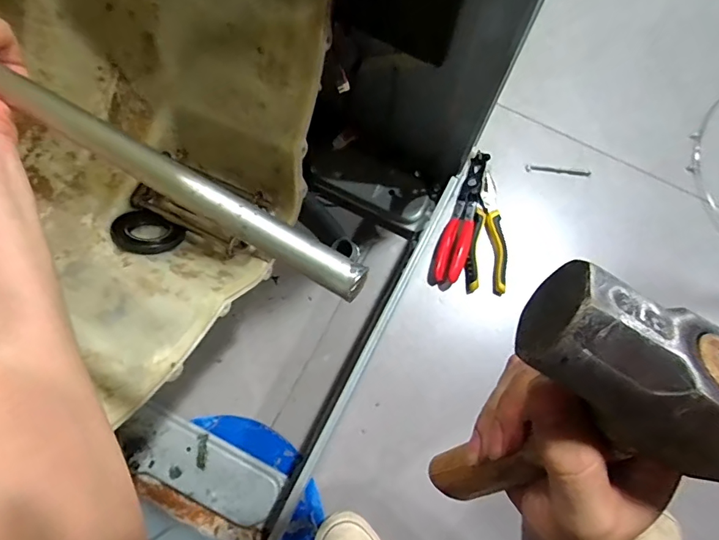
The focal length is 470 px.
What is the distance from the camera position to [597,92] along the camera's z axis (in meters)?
0.838

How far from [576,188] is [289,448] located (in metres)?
0.587

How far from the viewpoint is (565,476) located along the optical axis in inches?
6.42

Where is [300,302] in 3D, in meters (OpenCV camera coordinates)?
(-0.088, 0.048, 0.698)

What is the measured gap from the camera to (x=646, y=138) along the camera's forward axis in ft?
2.680

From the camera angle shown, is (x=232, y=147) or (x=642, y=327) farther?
(x=232, y=147)

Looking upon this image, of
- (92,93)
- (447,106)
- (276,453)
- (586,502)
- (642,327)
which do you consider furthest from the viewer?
(276,453)

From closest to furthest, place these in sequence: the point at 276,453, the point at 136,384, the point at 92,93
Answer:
1. the point at 136,384
2. the point at 92,93
3. the point at 276,453

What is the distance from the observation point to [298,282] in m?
0.711

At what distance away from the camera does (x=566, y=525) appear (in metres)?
0.173

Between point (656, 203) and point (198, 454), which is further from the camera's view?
point (656, 203)

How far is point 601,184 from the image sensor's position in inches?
28.82

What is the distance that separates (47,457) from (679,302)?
83.8cm

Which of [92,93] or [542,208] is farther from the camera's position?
[542,208]

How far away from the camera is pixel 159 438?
2.021 feet

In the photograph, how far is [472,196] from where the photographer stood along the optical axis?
0.713m

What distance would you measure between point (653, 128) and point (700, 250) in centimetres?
22.6

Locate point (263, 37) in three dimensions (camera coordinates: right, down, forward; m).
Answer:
(-0.089, -0.216, 0.441)

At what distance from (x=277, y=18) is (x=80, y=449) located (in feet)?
1.246

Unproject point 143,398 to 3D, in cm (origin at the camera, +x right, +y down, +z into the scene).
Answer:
(-18.3, 10.9, 39.7)

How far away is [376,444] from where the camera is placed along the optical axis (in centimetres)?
65.4

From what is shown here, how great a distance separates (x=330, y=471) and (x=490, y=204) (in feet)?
1.505

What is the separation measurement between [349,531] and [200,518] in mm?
193
